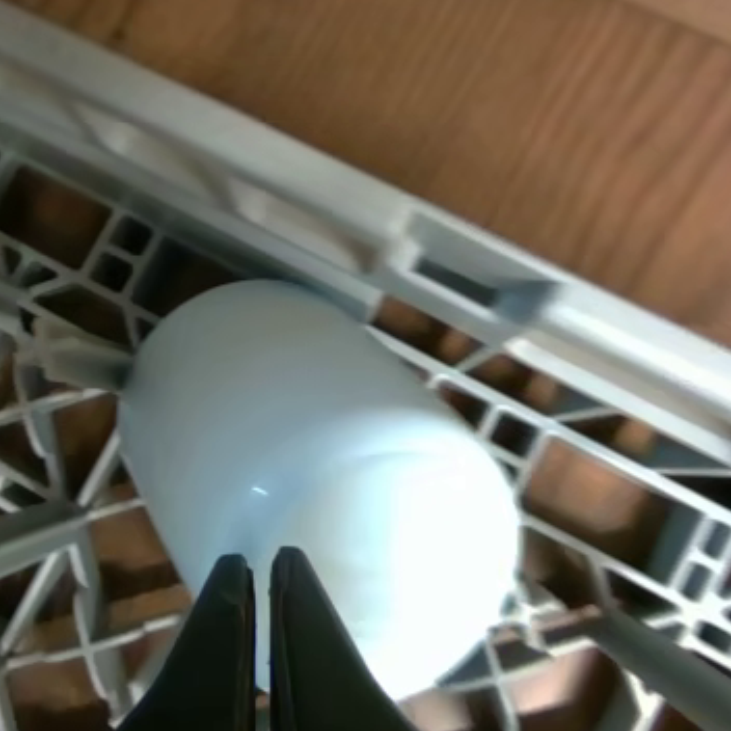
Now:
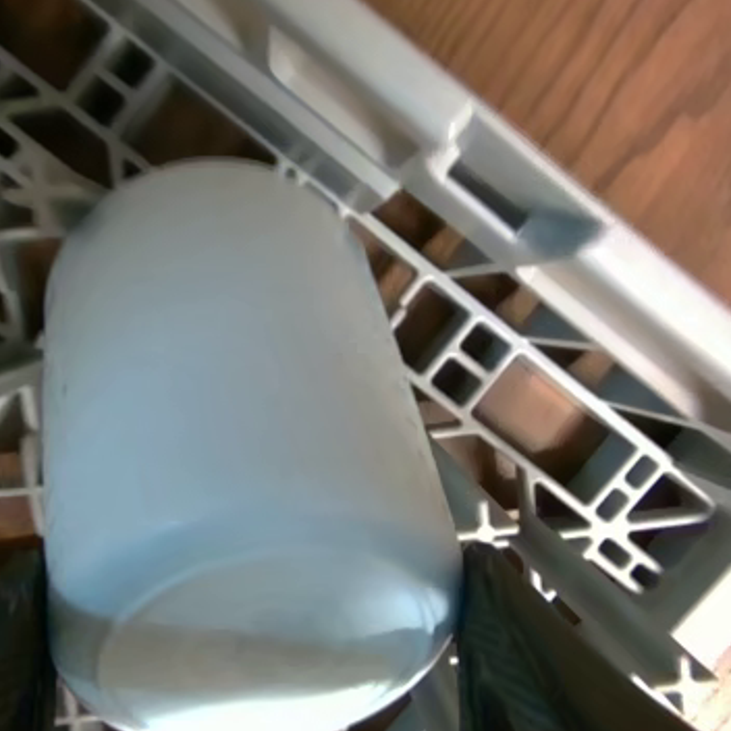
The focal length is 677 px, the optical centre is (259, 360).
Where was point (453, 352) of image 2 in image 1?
hidden
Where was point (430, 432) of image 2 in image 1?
hidden
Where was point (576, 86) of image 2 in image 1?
hidden
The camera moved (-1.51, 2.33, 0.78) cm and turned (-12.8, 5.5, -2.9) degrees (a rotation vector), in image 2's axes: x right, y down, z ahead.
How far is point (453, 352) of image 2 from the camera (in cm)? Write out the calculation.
In image 1: hidden, so can't triangulate
Estimated depth ≈ 21.0 cm
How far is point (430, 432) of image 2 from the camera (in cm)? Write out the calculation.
In image 1: hidden, so can't triangulate
Estimated depth ≈ 21.8 cm
